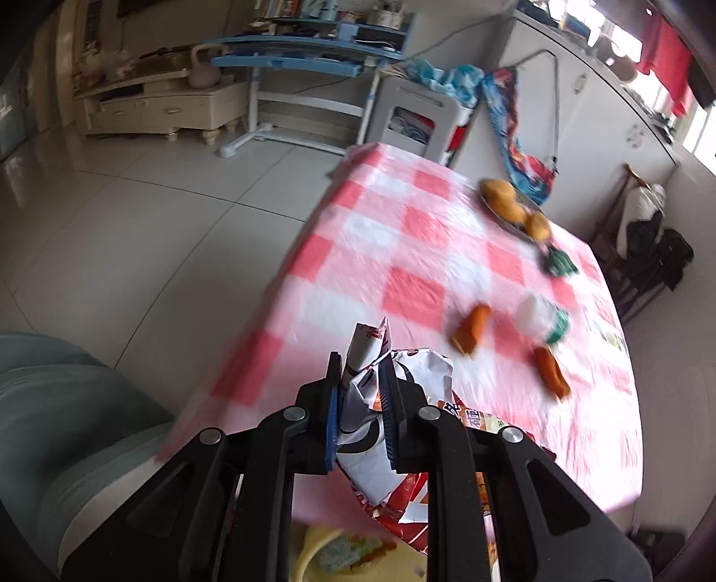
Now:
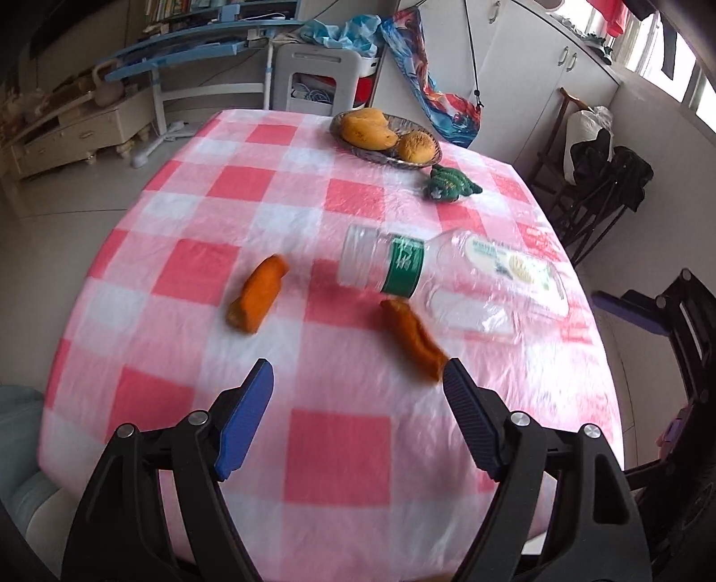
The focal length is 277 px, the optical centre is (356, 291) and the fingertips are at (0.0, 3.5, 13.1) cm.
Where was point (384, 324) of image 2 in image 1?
[534, 362]
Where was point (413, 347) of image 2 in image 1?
[552, 379]
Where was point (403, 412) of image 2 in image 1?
[544, 419]
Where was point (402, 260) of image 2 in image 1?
[561, 325]
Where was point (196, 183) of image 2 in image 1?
[387, 215]
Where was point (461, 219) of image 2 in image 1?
[565, 292]
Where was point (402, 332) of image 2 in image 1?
[546, 369]
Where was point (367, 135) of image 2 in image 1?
[511, 211]
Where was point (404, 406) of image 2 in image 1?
[544, 416]
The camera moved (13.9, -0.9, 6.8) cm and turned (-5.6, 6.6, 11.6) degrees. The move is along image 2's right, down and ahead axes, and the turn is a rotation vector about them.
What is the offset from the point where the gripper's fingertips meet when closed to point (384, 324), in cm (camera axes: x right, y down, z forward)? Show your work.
Same point in image 1: (534, 362)
Lens distortion: too large to triangulate
Estimated depth ≈ 18.4 cm
Right of the camera = (x - centre x) * depth / focal length = (384 - 356) * 18.4 / 277 = 1.9 cm
Down from the camera = (y - centre y) * depth / focal length = (324 - 291) * 18.4 / 277 = 2.2 cm
Offset = (right, down, depth) - fingertips = (1.9, 2.2, 18.4) - (0.0, 3.5, 13.1) = (1.9, -1.3, 5.3) cm
Between the fingers? no
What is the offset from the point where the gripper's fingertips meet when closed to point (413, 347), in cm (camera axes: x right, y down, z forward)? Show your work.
Same point in image 1: (552, 379)
Lens distortion: too large to triangulate
Estimated depth ≈ 16.6 cm
Right of the camera ≈ 3.5 cm
Down from the camera ≈ 3.5 cm
Offset = (right, down, depth) - fingertips = (3.5, 3.5, 16.6) - (0.0, 3.5, 13.1) = (3.5, 0.0, 3.5) cm
Between the fingers? no
